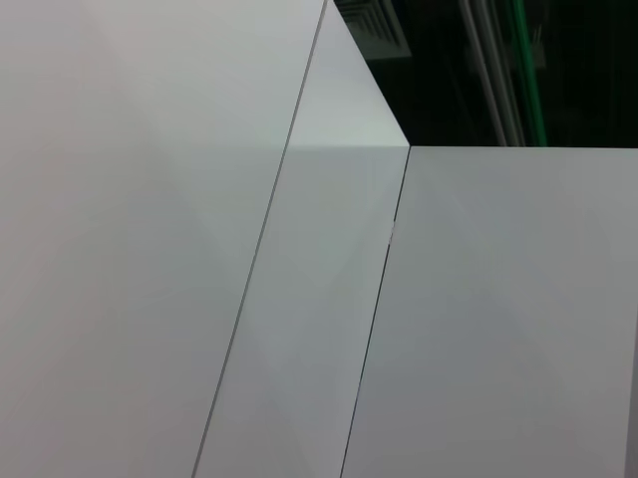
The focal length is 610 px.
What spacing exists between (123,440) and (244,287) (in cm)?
18.7

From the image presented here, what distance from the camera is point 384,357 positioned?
2.999ft

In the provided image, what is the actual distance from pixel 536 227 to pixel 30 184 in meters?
0.732

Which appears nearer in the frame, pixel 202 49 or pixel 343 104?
pixel 202 49

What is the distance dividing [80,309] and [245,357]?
0.766ft

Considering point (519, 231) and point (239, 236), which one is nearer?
point (239, 236)

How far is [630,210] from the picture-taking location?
2.856ft

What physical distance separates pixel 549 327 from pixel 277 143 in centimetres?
49.6

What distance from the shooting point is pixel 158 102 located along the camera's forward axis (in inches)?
17.91

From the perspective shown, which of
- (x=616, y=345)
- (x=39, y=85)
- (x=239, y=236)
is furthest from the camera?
(x=616, y=345)

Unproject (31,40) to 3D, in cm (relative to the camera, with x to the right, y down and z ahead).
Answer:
(-16.2, -11.7, 35.5)

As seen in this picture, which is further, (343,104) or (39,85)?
(343,104)

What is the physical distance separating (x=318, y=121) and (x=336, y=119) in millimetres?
50

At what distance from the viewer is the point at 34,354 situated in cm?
37.8

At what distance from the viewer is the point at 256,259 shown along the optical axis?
23.93 inches

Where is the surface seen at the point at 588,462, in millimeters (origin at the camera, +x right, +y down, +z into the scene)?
(363, 291, 806)

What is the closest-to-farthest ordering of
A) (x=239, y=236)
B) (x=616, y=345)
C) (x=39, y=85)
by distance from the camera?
(x=39, y=85), (x=239, y=236), (x=616, y=345)

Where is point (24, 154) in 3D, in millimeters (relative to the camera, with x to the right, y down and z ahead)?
(-168, -51, 359)

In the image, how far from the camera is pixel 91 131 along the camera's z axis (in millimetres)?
402

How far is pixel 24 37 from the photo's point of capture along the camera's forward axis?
1.151 feet

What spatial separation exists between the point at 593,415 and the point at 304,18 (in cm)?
63.1

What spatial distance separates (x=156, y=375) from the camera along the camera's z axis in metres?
0.484

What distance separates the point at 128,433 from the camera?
0.462m
